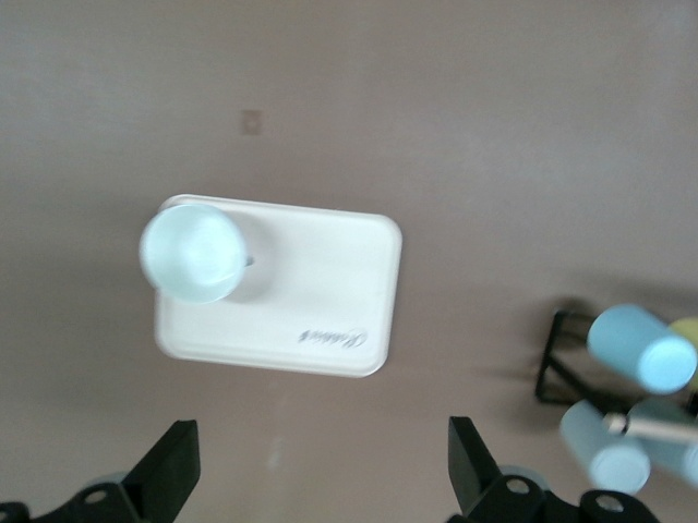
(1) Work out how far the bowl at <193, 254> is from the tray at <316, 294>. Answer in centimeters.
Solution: approximately 16.4 cm
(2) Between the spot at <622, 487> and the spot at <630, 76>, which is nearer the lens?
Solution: the spot at <622, 487>
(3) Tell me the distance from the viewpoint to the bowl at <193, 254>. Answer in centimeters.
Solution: approximately 53.2 cm
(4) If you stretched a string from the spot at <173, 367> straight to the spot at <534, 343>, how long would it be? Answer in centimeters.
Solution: approximately 49.7 cm
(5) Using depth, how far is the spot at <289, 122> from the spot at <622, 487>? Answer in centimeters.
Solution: approximately 54.4 cm
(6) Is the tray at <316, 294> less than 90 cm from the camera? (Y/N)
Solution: Y
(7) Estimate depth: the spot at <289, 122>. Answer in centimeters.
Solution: approximately 51.5 cm
